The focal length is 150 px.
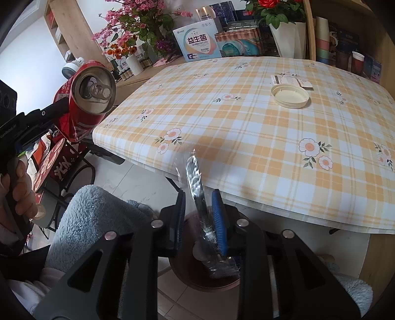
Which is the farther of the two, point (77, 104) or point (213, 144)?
point (213, 144)

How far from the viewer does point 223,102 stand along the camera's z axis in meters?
0.34

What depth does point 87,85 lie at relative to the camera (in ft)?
0.34

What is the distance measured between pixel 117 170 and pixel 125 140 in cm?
88.8

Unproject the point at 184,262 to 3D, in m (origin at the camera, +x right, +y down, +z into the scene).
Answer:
(-0.044, 0.351, 0.422)

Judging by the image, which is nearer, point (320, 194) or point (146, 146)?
point (320, 194)

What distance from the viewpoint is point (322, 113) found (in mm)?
228

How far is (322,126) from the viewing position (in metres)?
0.21

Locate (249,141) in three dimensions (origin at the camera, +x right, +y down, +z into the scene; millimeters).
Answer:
(87, -28, 248)

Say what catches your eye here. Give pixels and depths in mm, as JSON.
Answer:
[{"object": "white card", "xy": [291, 80], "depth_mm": 305}, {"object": "bin", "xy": [194, 278], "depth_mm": 352}, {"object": "checked tablecloth table", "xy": [247, 138], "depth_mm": 254}, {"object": "blue fluffy sleeve", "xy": [93, 217], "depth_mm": 287}, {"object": "cream lid", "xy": [290, 95], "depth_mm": 288}]

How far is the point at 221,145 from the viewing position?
26.1cm

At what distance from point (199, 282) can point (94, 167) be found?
4.765ft

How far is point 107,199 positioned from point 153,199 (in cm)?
49.5

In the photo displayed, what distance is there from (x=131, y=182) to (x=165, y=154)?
81.4cm

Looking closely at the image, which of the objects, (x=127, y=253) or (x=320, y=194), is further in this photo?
(x=320, y=194)

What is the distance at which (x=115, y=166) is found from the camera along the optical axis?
1.17m

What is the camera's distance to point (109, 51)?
915 mm

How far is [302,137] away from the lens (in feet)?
0.71
